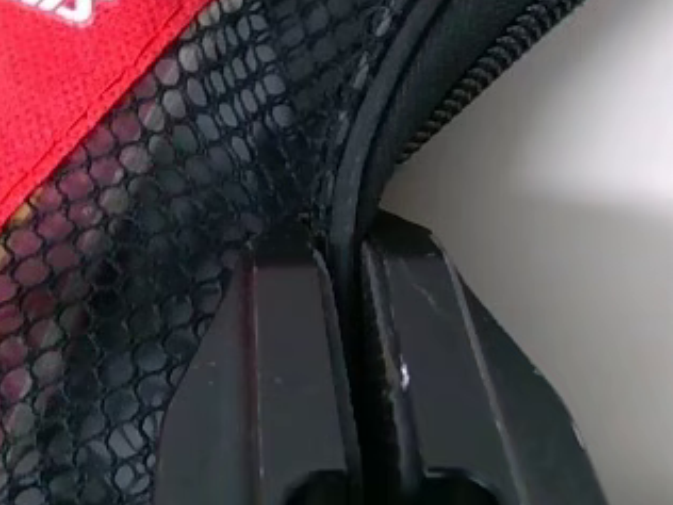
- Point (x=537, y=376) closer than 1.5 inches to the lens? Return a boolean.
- false
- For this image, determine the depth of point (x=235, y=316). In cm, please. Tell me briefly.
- Point (x=235, y=316) is at a depth of 7.4 centimetres.
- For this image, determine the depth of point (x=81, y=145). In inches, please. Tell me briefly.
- In this image, the depth of point (x=81, y=145) is roughly 4.0 inches.
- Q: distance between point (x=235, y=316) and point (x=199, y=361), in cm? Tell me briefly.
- The direct distance between point (x=235, y=316) and point (x=199, y=361) works out to 0.6 centimetres.
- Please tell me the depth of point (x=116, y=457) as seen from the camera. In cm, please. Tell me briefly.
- Looking through the camera, point (x=116, y=457) is about 9.6 centimetres away.
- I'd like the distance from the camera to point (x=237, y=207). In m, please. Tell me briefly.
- The z-distance from the camera to point (x=237, y=207) is 0.099 metres.
